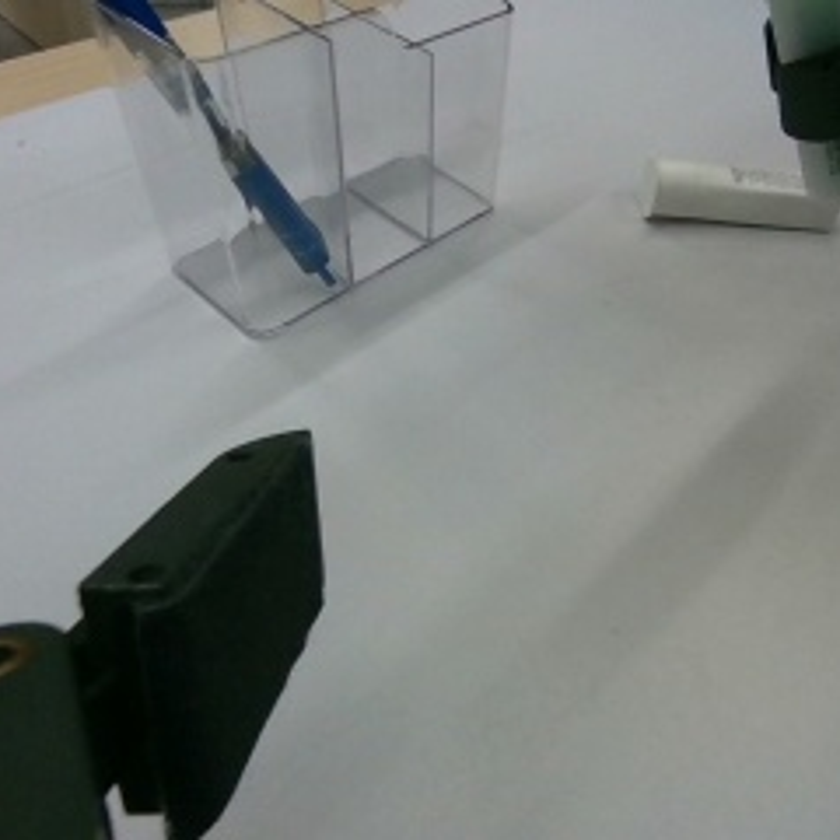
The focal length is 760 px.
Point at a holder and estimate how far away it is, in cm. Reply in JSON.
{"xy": [330, 99], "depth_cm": 23.1}
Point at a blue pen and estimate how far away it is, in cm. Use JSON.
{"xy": [264, 194], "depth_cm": 23.5}
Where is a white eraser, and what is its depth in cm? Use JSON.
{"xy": [691, 190], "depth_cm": 33.0}
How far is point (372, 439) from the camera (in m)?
0.251
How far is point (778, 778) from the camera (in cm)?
19.3
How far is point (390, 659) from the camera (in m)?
0.204
